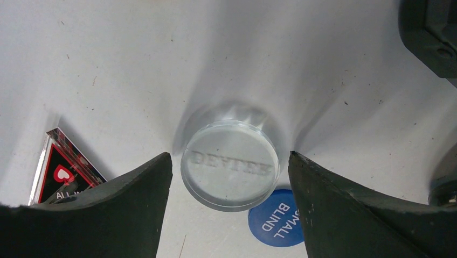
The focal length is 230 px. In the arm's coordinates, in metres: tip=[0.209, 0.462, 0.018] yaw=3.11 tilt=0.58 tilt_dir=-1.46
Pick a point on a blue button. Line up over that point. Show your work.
Blue button: at (273, 219)
Where the gripper would land: (229, 155)
Gap right in the picture ≈ 0.032 m
Gap up in the picture ≈ -0.048 m
Picture right, in the arm's axes = (cos(yaw), sin(yaw)) = (cos(3.11), sin(3.11)) = (-1.000, 0.032)
Picture up, in the arm's axes = (-sin(yaw), cos(yaw)) = (-0.032, -1.000)
Move = gap right × picture right + gap up × picture up = 0.032 × (-1.000, 0.032) + (-0.048) × (-0.032, -1.000) = (-0.030, 0.049) m
Goal = tip + move = (0.209, 0.462) + (-0.030, 0.049) = (0.179, 0.511) m
Length of the move = √((-0.030)² + 0.049²) = 0.057 m
Lined up to begin with (within 0.02 m)? 0.057 ≥ 0.02, so no
